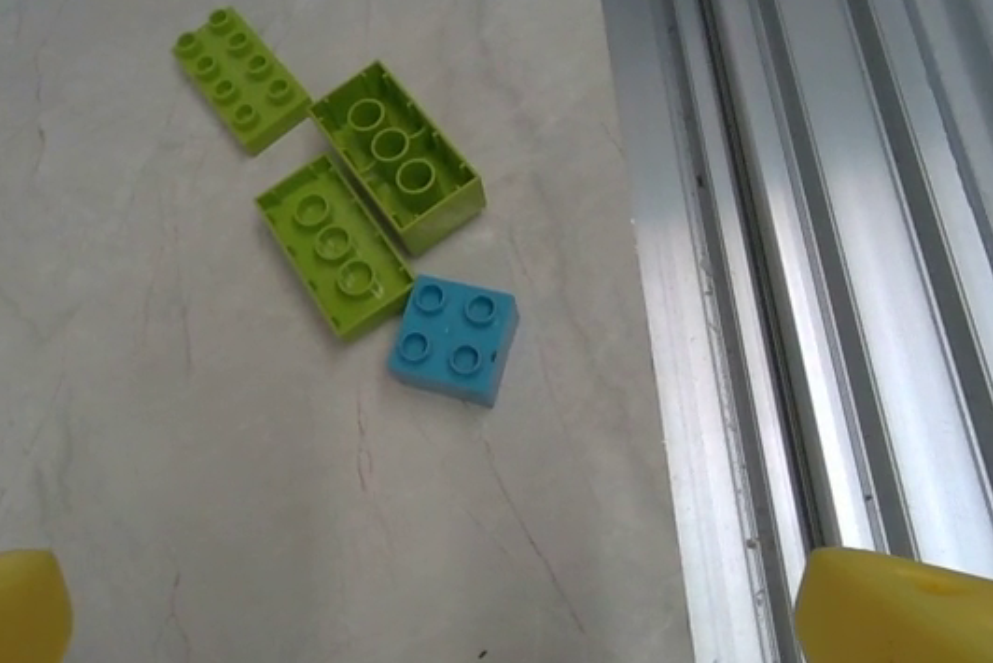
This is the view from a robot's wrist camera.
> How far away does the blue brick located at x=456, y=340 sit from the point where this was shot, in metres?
Roughly 0.220 m.
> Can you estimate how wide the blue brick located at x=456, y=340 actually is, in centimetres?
Roughly 3.3 cm.
